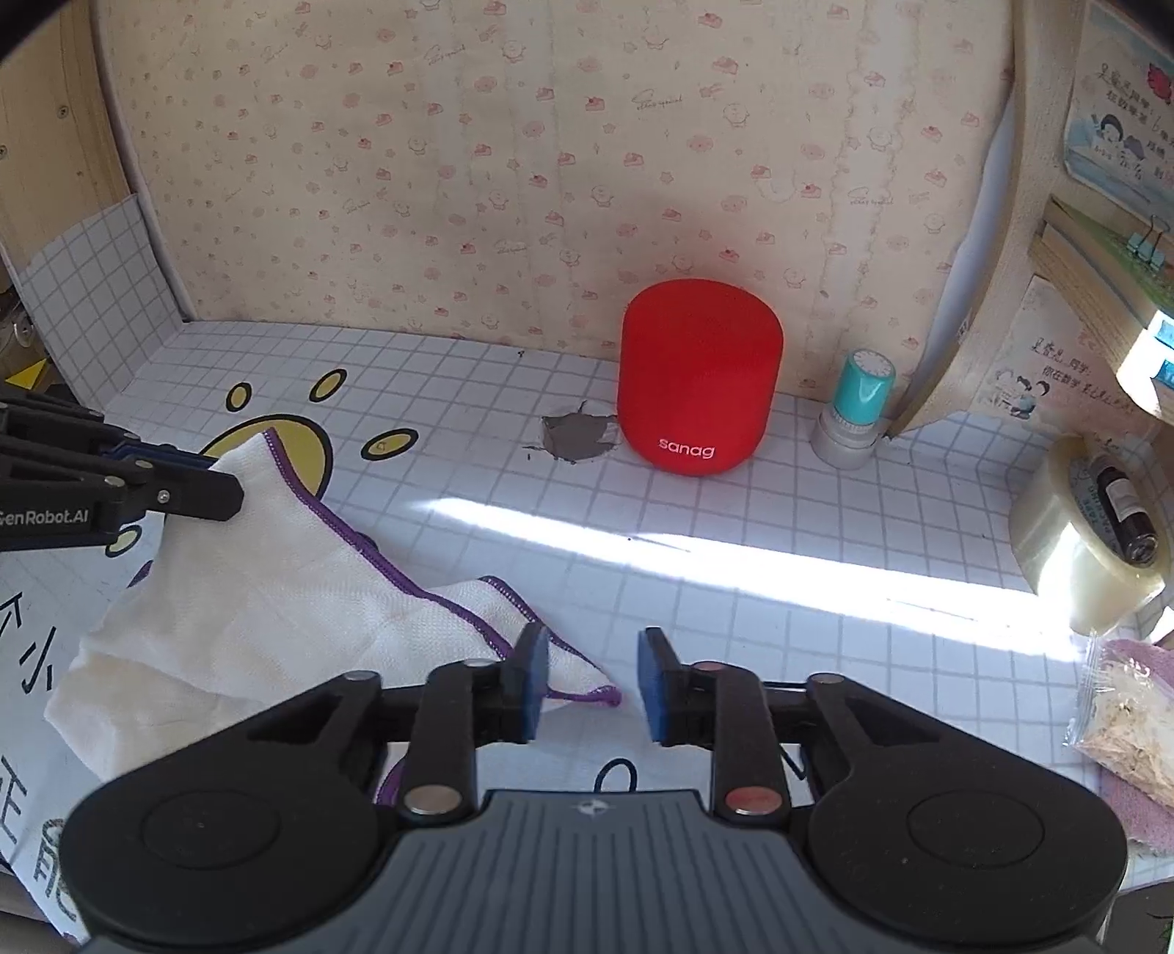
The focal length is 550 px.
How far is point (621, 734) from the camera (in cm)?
19.7
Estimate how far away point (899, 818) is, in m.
0.05
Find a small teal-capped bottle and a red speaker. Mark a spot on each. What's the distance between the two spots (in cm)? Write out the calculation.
Small teal-capped bottle: at (866, 382), depth ≈ 23.7 cm
Red speaker: at (698, 343), depth ≈ 22.2 cm
Gap in the image plane ≈ 8.8 cm
Depth gap = 23.7 - 22.2 = 1.5 cm
Straight-line distance = sqrt(gap in the image plane^2 + depth gap^2) = sqrt(8.8^2 + 1.5^2) = 8.9 cm
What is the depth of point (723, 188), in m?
0.22
